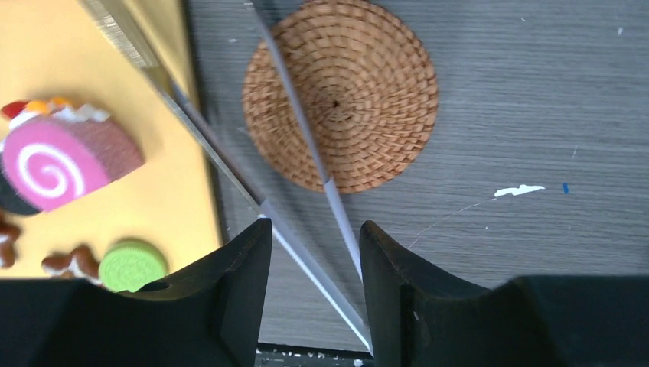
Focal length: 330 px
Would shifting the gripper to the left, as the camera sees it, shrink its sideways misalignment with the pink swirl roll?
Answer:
yes
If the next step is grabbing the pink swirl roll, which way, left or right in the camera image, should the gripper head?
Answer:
left
